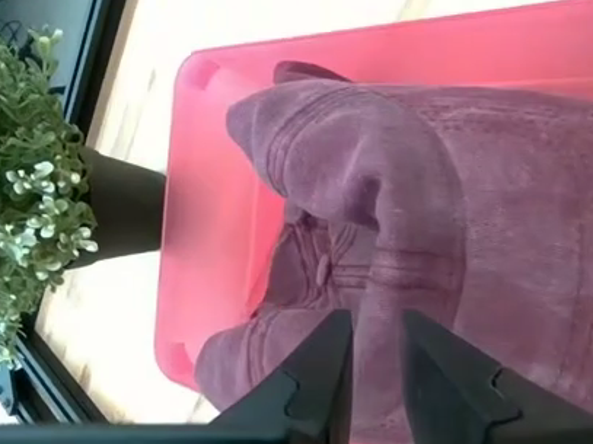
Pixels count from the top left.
- What would it take, sideways and vertically, for the arm to point at the pink bin near column 449, row 44? Answer in a sentence.
- Shift 3.7 centimeters right and 7.0 centimeters up.
- In the approach direction, what's the distance between the fingertips and the pink bin near column 449, row 44? Tell me briefly.
- Approximately 11.8 centimeters.
- Distance the end effector must still advance to come level with the maroon cap near column 522, row 217? Tell me briefly.
- Roughly 4.7 centimeters.
- Does the end effector need a leftward or rightward shift to align with the maroon cap near column 522, row 217? Answer in a sentence.
- For the maroon cap near column 522, row 217, it's right.
